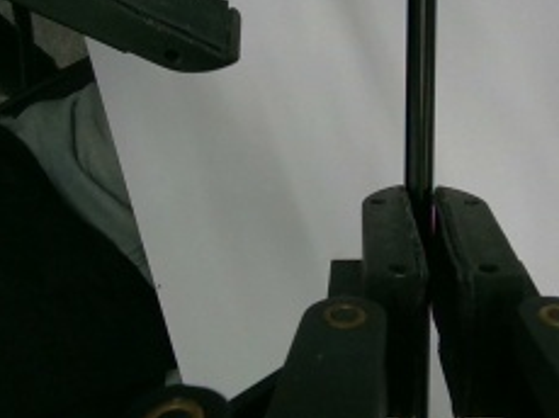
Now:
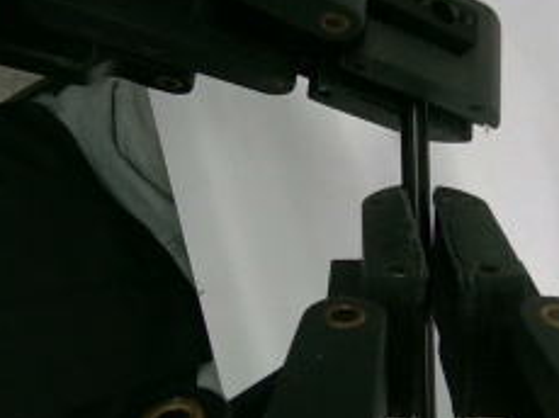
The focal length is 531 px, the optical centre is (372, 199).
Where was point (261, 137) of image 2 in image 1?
[211, 136]
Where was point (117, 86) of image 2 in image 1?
[76, 103]
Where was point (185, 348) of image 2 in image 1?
[151, 354]
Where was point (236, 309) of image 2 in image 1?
[194, 301]
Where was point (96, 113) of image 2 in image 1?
[55, 130]
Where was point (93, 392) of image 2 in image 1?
[57, 399]
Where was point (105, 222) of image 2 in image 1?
[67, 234]
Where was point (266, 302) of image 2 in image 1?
[221, 292]
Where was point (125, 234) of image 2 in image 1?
[87, 245]
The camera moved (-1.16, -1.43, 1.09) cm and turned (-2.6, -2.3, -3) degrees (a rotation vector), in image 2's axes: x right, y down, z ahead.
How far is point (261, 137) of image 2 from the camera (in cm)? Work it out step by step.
In image 1: (211, 136)
Lens distortion: small
With the camera's turn undone = (211, 136) rotated by (2.6, 2.3, 3) degrees = (237, 104)
Disparity in y = 104 − 137 = -33 px
Pixels from centre = 104 − 199 = -95 px
Depth = (focal length × move down − pixels from centre × move ahead) ÷ disparity = (531 × (-1.43) − (-95) × 1.09) ÷ (-33) = (-759.33 − (-103.55)) ÷ (-33) = -655.78 ÷ (-33) = 19.9 cm
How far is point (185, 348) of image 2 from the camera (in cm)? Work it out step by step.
In image 1: (151, 354)
Lens distortion: small
With the camera's turn undone = (151, 354) rotated by (2.6, 2.3, 3) degrees = (171, 315)
Disparity in y = 315 − 348 = -33 px
Pixels from centre = 315 − 199 = 116 px
Depth = (focal length × move down − pixels from centre × move ahead) ÷ disparity = (531 × (-1.43) − 116 × 1.09) ÷ (-33) = (-759.33 − 126.44) ÷ (-33) = -885.77 ÷ (-33) = 26.8 cm
